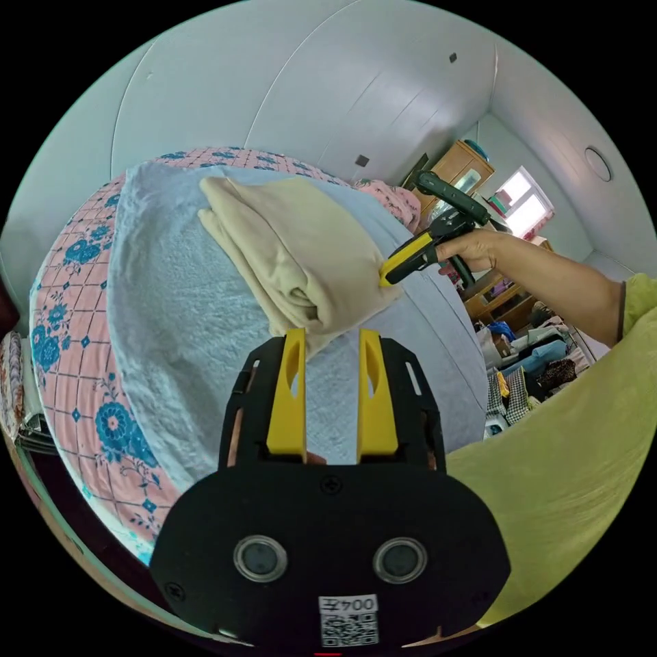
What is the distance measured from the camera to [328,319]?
0.277 metres

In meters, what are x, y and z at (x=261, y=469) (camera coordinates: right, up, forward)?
(-0.021, -0.041, 0.048)

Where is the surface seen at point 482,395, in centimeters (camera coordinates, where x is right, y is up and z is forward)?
(51.5, -20.8, 52.0)

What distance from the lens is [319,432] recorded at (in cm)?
22.9

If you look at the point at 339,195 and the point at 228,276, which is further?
the point at 339,195

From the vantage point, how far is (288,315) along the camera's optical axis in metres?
0.250

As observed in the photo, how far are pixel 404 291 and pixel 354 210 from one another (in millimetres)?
424

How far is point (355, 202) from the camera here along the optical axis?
0.765 m

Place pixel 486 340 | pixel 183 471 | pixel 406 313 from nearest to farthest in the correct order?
1. pixel 183 471
2. pixel 406 313
3. pixel 486 340

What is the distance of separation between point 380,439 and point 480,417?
62.7 cm

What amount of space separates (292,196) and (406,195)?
2.223 metres

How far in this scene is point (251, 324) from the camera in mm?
251

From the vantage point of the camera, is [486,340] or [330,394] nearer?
[330,394]

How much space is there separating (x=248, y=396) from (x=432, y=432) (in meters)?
0.078

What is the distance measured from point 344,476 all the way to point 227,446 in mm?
45

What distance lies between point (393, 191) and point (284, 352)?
2413mm

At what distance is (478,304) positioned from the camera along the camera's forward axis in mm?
2811

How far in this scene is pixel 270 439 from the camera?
6.3cm

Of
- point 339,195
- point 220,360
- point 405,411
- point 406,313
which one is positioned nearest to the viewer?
point 405,411

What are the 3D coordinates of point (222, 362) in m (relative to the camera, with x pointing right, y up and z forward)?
(-0.128, -0.033, 0.208)

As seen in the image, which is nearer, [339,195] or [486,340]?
[339,195]

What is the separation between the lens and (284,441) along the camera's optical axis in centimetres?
6.3

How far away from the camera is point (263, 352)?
0.098 metres
